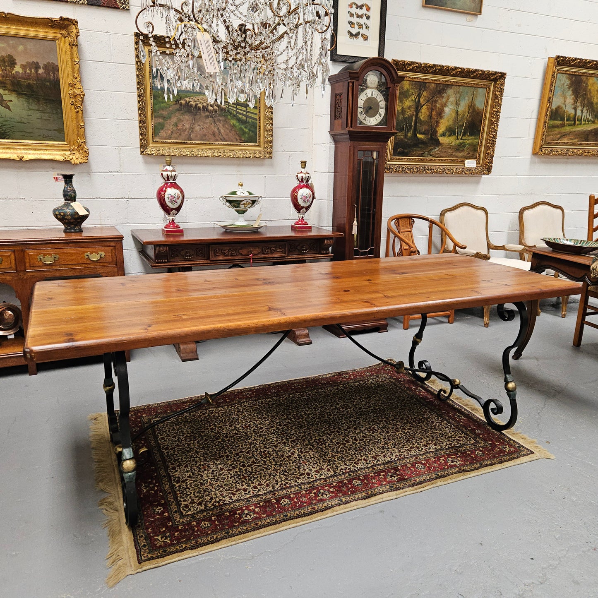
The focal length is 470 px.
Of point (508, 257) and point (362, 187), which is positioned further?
point (508, 257)

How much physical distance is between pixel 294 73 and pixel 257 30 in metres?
0.27

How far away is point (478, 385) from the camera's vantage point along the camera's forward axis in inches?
121

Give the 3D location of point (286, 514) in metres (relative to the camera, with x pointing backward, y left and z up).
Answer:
(-1.92, 0.05, -0.88)

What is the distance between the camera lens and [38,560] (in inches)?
65.9

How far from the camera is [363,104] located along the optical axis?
12.1ft

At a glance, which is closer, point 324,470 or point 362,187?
point 324,470

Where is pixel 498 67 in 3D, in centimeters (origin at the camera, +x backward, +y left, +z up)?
(-464, -196, 228)

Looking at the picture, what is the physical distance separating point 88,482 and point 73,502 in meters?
0.13

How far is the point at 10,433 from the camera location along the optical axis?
244 centimetres

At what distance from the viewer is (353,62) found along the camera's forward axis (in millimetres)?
3922

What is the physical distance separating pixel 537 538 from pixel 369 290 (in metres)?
1.19

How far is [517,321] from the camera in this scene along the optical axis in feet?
14.8

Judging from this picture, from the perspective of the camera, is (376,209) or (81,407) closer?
(81,407)

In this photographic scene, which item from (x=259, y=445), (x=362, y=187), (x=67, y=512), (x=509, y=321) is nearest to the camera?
(x=67, y=512)

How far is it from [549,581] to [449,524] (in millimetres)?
372

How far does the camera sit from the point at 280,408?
9.09 feet

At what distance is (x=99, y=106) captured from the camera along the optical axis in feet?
11.5

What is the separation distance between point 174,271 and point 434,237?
2643mm

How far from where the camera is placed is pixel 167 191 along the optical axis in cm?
344

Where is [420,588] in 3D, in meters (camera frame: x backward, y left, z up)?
(-1.59, -0.41, -0.98)

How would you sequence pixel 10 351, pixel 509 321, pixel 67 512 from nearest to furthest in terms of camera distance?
pixel 67 512 < pixel 10 351 < pixel 509 321

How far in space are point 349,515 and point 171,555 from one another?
702 millimetres
